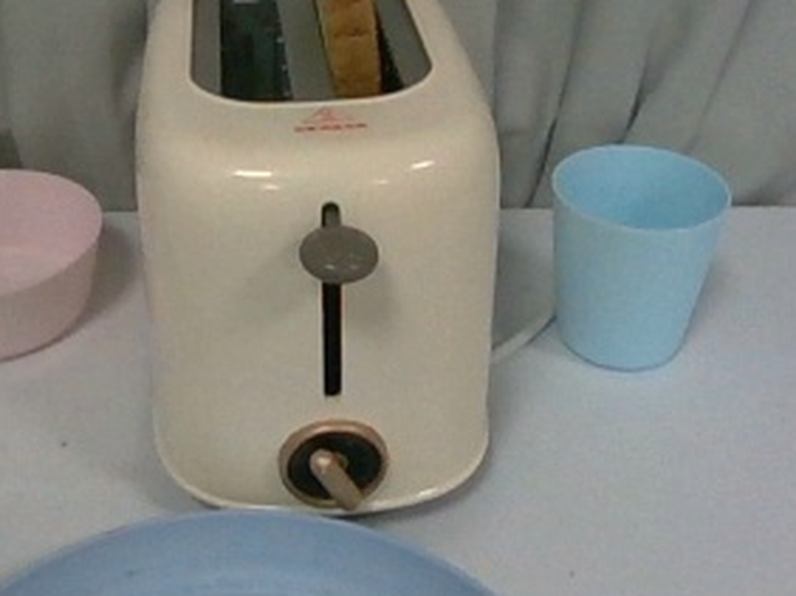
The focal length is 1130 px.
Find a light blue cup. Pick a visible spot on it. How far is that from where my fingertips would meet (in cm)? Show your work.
Where the fingertips would meet: at (354, 449), depth ≈ 10.0 cm
Light blue cup: at (670, 199), depth ≈ 51.2 cm
Ahead = object depth - fingertip depth = 51.2 - 10.0 = 41.2 cm
Right of the fingertips ≈ 17.6 cm
Down from the fingertips ≈ -2.2 cm
Distance = √(ahead² + right² + down²) = √(41.2² + 17.6² + (-2.2)²) = 44.9 cm
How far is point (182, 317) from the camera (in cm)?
38.8
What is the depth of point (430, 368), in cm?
39.3
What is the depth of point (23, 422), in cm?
49.0
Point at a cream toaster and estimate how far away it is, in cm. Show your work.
Location: (317, 227)
Opposite edges: (142, 231), (495, 231)
Size in pixels = 495 - 142 = 353 px
Actual size ≈ 12.0 cm
Depth = focal length · actual size / size in pixels = 1130 · 12.0 / 353 = 38.4 cm
